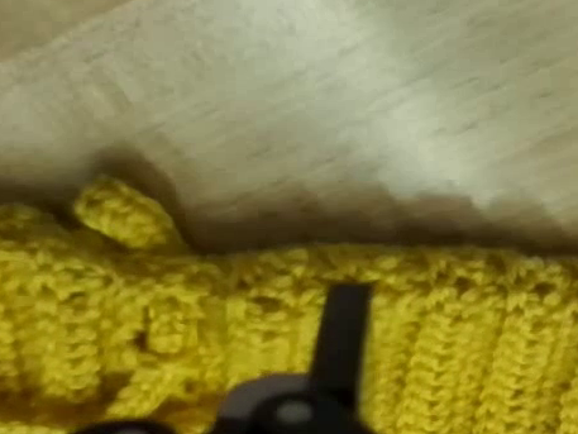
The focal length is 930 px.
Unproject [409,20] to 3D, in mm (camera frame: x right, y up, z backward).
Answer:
(30, 49, -230)

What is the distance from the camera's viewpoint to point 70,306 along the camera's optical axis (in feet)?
0.822

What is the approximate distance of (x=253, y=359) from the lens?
25.5 cm

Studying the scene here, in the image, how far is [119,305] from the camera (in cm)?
24.8

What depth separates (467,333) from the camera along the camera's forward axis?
0.252 m

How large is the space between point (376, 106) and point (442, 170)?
26 millimetres

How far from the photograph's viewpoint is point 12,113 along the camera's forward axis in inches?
9.84

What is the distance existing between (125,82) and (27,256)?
0.162 feet

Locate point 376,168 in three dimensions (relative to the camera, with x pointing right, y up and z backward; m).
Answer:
(0.024, 0.013, -0.251)

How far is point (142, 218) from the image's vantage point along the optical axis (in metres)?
0.249

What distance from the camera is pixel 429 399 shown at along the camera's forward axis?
0.874ft

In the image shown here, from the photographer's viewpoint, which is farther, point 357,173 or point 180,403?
point 180,403

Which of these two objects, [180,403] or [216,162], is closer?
[216,162]

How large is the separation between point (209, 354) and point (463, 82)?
10.3cm

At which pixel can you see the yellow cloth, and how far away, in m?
[486,382], 0.266 m

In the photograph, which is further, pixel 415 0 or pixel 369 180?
pixel 369 180

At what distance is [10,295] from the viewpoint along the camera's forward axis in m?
0.256

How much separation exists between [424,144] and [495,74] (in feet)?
0.089
